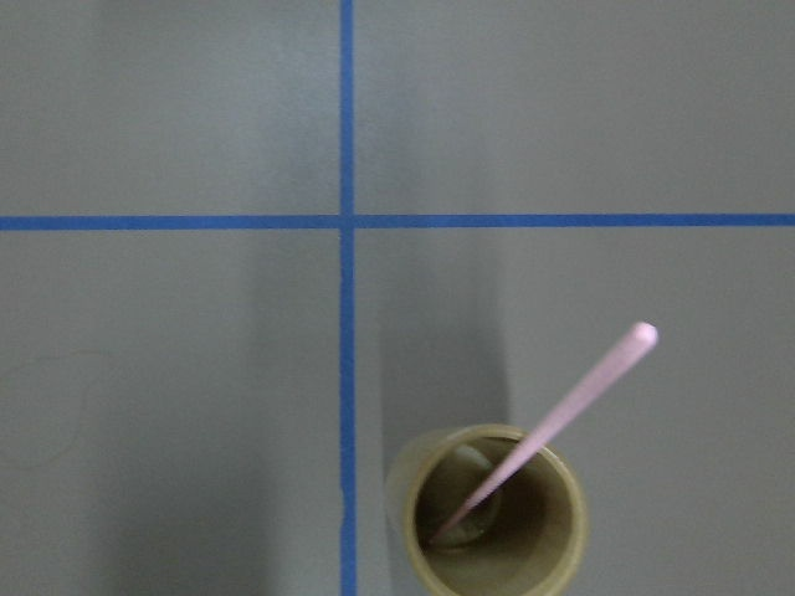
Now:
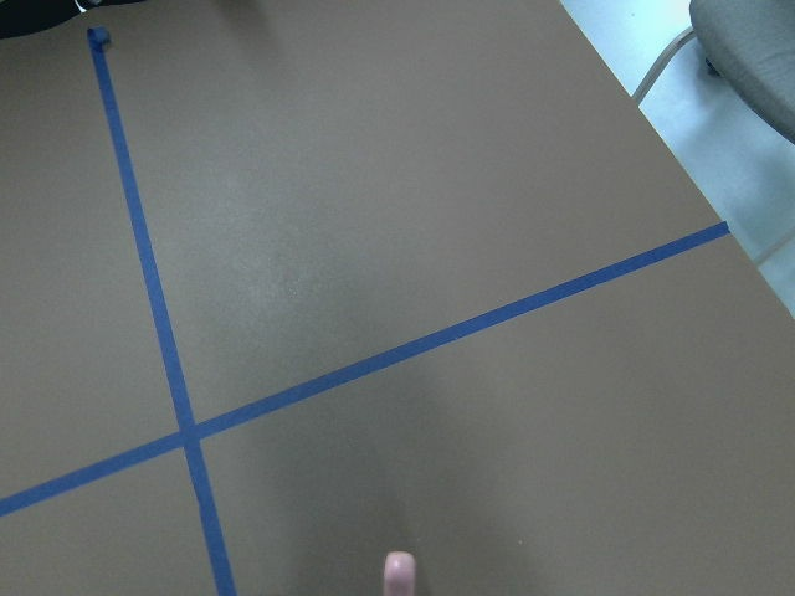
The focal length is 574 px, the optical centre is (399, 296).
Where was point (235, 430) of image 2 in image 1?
[384, 231]
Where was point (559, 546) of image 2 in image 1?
[618, 417]
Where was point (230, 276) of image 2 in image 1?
[413, 97]
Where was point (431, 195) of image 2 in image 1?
[613, 90]
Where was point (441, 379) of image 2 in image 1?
[568, 254]
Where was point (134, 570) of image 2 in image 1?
[277, 310]
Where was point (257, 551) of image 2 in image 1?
[378, 332]
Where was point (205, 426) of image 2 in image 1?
[360, 219]
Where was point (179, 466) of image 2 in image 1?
[331, 243]
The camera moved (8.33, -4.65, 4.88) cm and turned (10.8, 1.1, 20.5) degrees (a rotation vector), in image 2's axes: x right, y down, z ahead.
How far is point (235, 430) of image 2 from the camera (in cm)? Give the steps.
In image 1: (384, 231)
Lens distortion: small
With the camera's turn undone = (384, 231) rotated by (-10.8, -1.1, -20.5) degrees = (371, 349)
Parallax in x = 371 - 235 = 136 px
Pixels from centre = 371 - 399 = -28 px
Depth = (focal length · move right - pixels from centre · move ahead) / parallax = (574 · 8.33 - (-28) · 4.88) / 136 = (4781.42 - (-136.64)) / 136 = 4918.06 / 136 = 36.2 cm
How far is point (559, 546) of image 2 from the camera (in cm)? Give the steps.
In image 1: (618, 417)
Lens distortion: small
With the camera's turn undone = (618, 417) rotated by (-10.8, -1.1, -20.5) degrees = (664, 444)
Parallax in x = 664 - 559 = 105 px
Pixels from centre = 664 - 399 = 265 px
Depth = (focal length · move right - pixels from centre · move ahead) / parallax = (574 · 8.33 - 265 · 4.88) / 105 = (4781.42 - 1293.2) / 105 = 3488.22 / 105 = 33.2 cm
